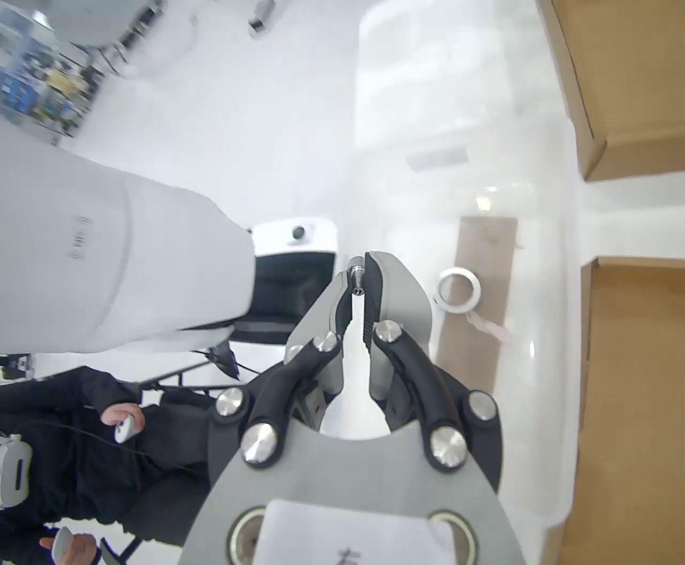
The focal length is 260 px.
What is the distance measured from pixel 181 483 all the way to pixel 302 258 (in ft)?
2.688

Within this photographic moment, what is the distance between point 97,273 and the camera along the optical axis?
0.229 meters

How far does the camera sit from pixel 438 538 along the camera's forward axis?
0.142ft

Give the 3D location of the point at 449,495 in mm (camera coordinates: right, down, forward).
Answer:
(20, 46, 51)

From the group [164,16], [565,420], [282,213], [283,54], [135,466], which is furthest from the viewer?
[164,16]

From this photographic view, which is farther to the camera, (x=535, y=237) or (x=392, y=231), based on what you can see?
(x=392, y=231)

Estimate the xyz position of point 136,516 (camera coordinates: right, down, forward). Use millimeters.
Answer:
(-661, 744, 673)

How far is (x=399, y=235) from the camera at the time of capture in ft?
1.096

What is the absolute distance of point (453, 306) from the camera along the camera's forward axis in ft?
0.928

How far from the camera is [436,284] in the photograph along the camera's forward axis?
29.8 centimetres

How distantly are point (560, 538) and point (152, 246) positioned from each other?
46.8cm

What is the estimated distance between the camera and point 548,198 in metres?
0.265

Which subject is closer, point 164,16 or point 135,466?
point 135,466

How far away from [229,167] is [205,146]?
38.6 centimetres

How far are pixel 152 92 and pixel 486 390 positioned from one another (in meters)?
3.573

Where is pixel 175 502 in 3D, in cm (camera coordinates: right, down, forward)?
(-53.8, 69.9, 69.7)

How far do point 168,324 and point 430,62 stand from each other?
1.623 feet

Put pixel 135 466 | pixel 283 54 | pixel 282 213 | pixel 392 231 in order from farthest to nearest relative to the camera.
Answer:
pixel 283 54, pixel 282 213, pixel 135 466, pixel 392 231

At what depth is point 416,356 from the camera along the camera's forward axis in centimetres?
8.0

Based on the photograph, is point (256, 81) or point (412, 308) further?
point (256, 81)

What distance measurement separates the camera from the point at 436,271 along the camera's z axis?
1.003ft

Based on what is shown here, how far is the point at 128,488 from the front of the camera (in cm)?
67.2

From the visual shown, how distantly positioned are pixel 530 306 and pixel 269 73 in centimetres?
211.2
